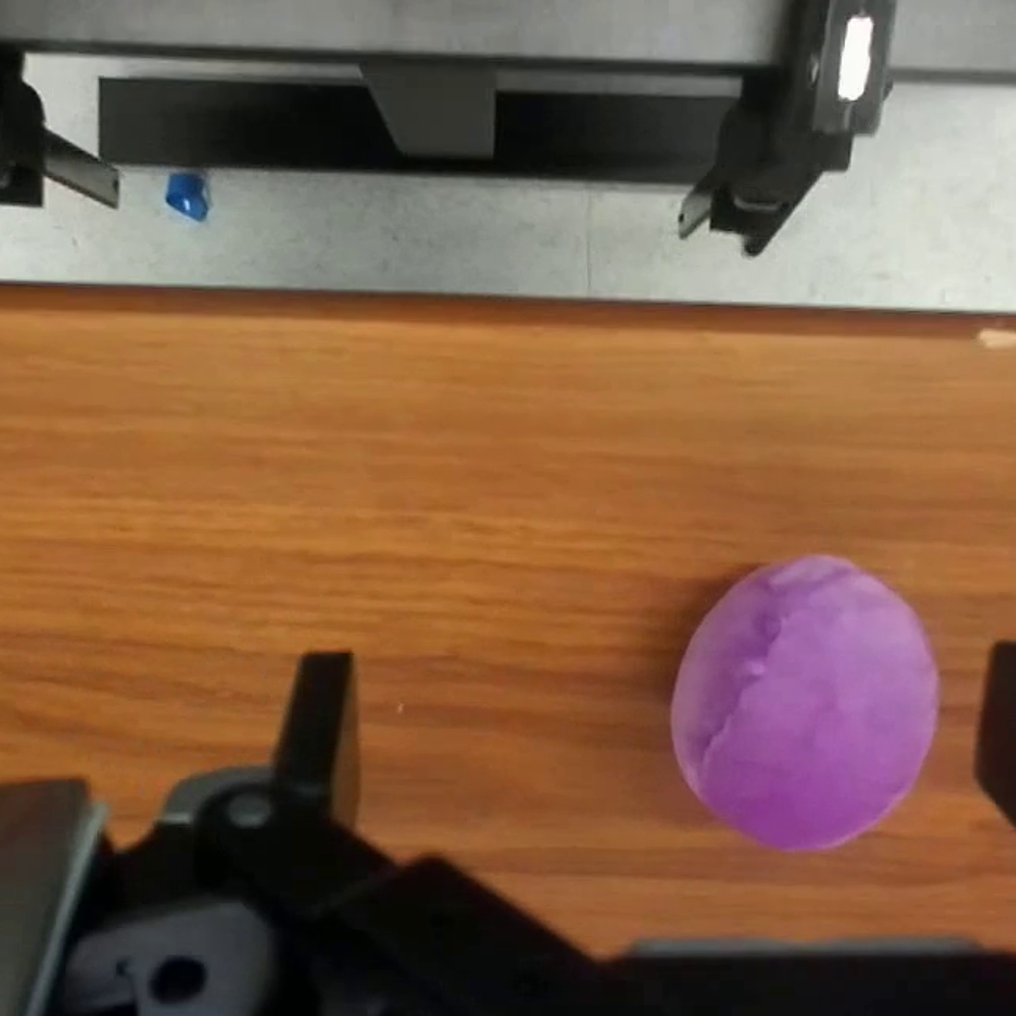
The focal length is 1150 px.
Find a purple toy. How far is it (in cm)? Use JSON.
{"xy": [806, 672], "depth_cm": 24.1}
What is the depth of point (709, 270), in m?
1.042
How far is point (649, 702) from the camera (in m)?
0.309
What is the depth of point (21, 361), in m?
0.302
